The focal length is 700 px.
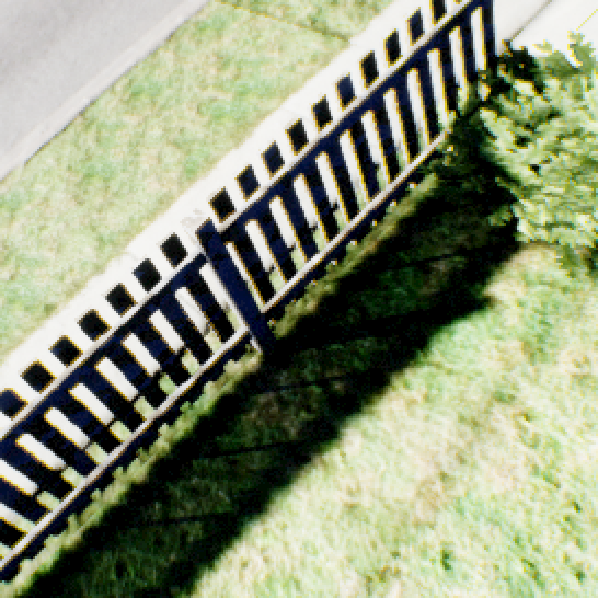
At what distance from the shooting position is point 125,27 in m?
7.57

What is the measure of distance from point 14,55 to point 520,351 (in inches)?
268

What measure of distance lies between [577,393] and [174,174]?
336 cm

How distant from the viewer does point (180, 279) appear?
3768 mm

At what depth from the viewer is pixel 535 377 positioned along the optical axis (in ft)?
13.6

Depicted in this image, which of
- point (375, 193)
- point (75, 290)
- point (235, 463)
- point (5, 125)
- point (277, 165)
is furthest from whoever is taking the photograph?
point (5, 125)

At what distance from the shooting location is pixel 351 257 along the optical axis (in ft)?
16.1

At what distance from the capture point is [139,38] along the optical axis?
736 centimetres

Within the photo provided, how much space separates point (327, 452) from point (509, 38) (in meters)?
3.45

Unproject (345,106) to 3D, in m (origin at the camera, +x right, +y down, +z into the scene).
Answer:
(0.23, -1.11, 4.10)

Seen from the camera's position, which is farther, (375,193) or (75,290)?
(75,290)

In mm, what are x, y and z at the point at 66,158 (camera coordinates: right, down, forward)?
(-2205, -1330, 6287)

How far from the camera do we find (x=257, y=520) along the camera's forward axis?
4022mm

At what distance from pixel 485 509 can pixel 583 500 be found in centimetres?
44

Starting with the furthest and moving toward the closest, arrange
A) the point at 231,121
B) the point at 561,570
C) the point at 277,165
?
1. the point at 231,121
2. the point at 277,165
3. the point at 561,570

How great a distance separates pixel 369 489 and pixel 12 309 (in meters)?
3.13

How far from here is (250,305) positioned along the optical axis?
13.9ft

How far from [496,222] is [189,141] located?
269 centimetres

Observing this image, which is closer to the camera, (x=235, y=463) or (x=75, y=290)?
(x=235, y=463)

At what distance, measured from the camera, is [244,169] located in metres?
3.77

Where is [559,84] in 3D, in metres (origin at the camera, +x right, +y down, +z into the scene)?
(1.43, -1.23, 4.34)

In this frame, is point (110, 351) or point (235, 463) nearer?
point (110, 351)

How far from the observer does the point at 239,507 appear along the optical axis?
4.09 meters
